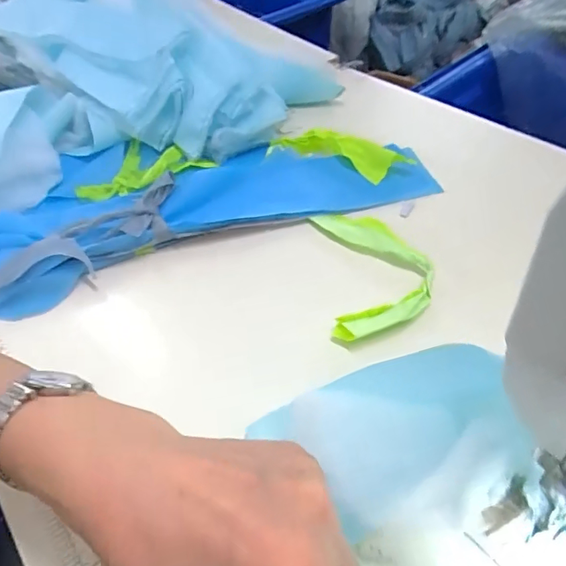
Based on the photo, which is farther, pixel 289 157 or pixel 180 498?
pixel 289 157

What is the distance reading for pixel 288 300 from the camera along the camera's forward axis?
1.324 ft

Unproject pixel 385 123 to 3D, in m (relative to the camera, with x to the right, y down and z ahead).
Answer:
(0.117, -0.182, 0.564)

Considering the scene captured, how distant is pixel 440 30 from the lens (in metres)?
1.225

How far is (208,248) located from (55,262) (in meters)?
0.117

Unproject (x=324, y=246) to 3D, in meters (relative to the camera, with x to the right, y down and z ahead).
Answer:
(0.033, -0.029, 0.395)

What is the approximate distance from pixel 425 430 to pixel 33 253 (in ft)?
1.003

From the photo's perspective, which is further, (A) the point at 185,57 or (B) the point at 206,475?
(A) the point at 185,57

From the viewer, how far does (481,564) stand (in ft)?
0.764

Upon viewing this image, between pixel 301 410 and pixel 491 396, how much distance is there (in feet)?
0.314

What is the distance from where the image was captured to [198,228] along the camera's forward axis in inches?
15.98

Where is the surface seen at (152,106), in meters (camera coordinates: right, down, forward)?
(-0.126, -0.171, 0.479)

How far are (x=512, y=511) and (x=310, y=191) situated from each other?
0.289 metres

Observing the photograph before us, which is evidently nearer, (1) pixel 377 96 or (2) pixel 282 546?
(2) pixel 282 546

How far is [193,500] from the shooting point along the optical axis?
169mm

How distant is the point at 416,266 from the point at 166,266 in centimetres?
19.7

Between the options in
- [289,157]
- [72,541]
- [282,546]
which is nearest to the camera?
[282,546]

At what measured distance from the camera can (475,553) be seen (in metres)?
0.236

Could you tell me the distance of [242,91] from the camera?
47.5 cm

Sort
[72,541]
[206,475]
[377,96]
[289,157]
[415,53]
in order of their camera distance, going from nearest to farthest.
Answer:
[206,475]
[72,541]
[289,157]
[377,96]
[415,53]

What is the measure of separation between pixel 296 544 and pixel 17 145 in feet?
1.503

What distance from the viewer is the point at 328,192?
0.443 metres

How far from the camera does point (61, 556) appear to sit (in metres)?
0.251
